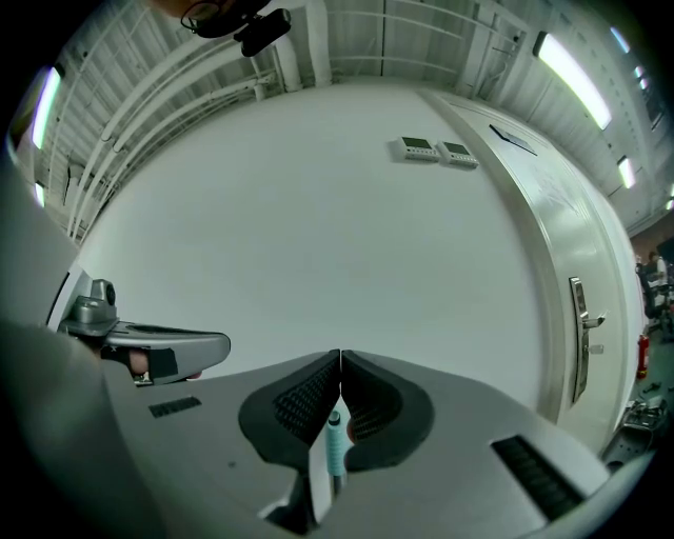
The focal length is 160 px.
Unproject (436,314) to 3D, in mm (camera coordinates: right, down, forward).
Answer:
(136, 64, 198)

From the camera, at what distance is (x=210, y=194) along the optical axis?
1.061 ft

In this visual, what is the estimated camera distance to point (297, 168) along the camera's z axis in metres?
0.311

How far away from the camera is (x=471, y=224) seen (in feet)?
0.786

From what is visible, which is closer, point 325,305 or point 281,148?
point 325,305

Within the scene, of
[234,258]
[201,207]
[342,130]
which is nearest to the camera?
[234,258]

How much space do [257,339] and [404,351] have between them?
20.5cm

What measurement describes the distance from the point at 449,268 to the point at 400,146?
0.997ft

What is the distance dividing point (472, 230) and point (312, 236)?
286mm

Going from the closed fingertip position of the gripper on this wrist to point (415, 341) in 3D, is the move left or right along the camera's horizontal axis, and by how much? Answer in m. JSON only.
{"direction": "right", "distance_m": 0.108}

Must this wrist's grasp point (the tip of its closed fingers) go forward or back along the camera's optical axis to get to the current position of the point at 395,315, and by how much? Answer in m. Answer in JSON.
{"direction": "forward", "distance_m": 0.096}

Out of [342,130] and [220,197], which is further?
[342,130]

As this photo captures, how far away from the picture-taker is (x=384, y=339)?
193 millimetres

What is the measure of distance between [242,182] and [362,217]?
30.0 centimetres

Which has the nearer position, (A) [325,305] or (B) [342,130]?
(A) [325,305]

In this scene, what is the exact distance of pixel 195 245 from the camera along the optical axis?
0.892 feet

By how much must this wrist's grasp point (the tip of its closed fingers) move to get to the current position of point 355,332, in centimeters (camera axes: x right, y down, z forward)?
(2.8, 3.0, 9.3)

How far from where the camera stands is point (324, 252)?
23.9 cm

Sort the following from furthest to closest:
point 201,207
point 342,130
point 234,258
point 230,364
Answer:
point 342,130 → point 201,207 → point 234,258 → point 230,364

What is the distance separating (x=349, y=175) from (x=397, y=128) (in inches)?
10.50

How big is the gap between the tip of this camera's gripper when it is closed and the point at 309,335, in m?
0.107

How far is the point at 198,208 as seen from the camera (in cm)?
31.2

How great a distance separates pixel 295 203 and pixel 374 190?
0.148 metres

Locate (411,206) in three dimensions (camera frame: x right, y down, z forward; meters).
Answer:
(0.127, -0.109, 0.258)

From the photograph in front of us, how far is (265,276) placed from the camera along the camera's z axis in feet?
0.766

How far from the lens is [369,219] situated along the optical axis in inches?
9.98

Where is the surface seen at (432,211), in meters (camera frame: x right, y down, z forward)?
(0.166, -0.103, 0.253)
